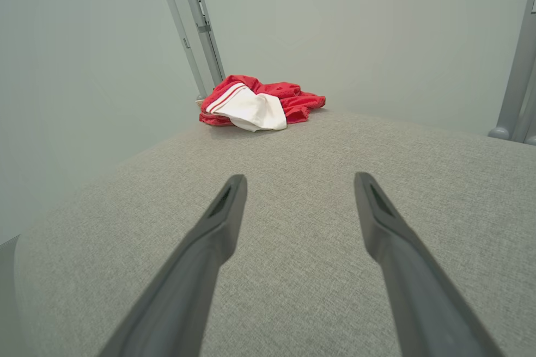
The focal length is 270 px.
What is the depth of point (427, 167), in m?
0.288
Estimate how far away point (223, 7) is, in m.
0.955
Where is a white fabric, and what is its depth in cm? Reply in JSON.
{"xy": [253, 110], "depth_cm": 41.6}
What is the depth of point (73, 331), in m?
0.220
